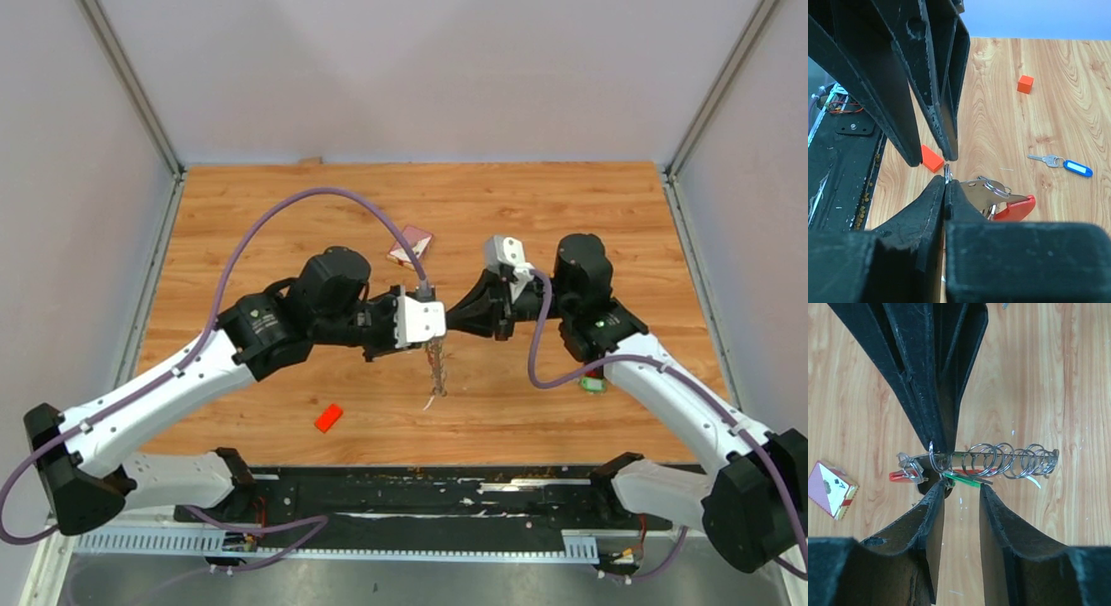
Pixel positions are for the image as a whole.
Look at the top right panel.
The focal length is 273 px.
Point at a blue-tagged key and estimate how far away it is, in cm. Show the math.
Position in the image: (1065, 165)
Opposite edges: (1031, 154), (1091, 171)
Apparent size = sqrt((1091 - 1031)^2 + (171 - 154)^2) = 62 px
Real size ≈ 9.9 cm
Depth = focal length * real size / apparent size = 273 * 9.9 / 62 = 43.6 cm
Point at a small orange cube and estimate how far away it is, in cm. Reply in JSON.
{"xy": [1025, 84], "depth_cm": 54.8}
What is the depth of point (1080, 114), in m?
0.527
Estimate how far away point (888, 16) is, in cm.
10.8
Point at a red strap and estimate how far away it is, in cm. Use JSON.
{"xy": [1016, 208], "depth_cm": 18.7}
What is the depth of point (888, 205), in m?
0.419
